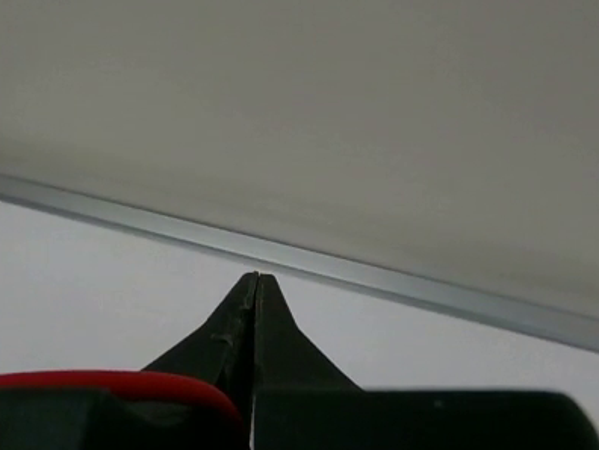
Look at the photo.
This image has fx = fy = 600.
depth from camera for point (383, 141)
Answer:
Its depth is about 397 mm.
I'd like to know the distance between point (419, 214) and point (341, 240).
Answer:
approx 80 mm
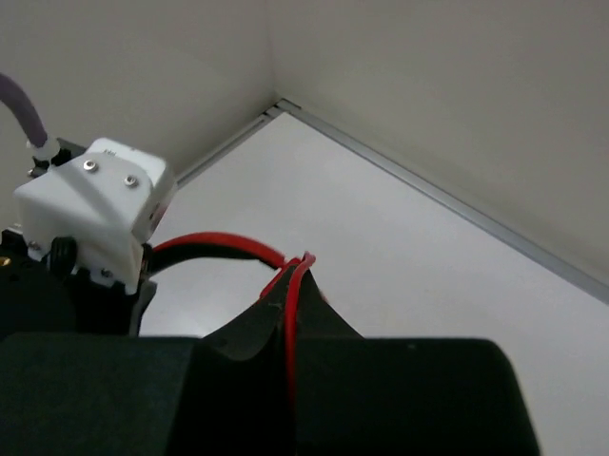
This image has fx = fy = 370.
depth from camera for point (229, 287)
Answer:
Its depth is about 517 mm.
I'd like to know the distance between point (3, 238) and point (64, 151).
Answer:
approx 64 mm
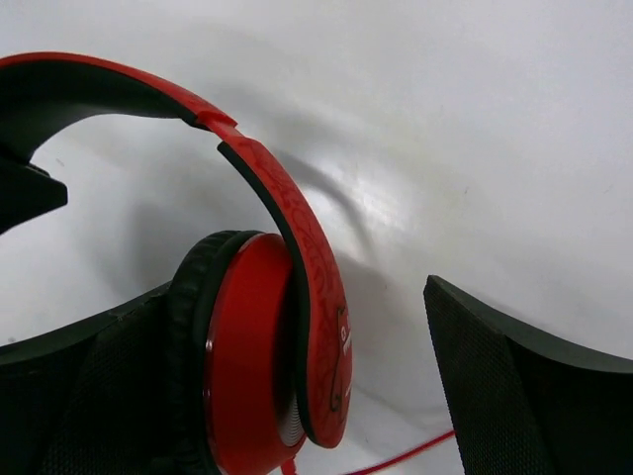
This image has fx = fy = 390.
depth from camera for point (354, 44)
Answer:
Its depth is about 214 mm.
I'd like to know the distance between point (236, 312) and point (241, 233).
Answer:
approx 30 mm
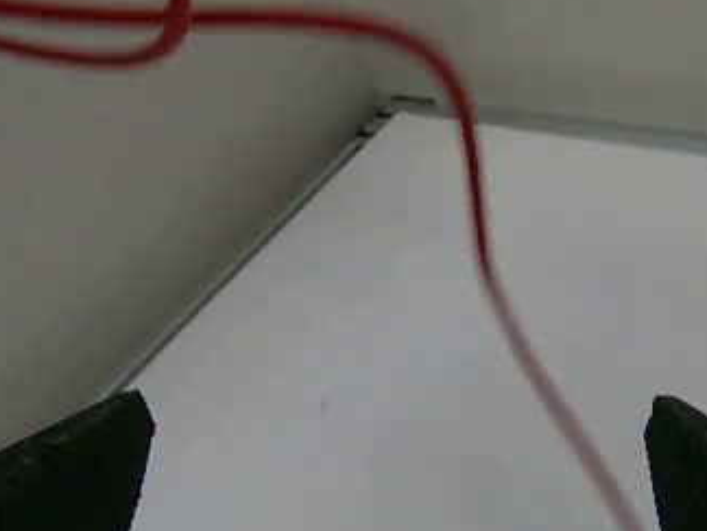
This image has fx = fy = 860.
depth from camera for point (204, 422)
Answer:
Its depth is about 555 mm.
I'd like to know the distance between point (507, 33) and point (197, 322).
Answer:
approx 318 mm
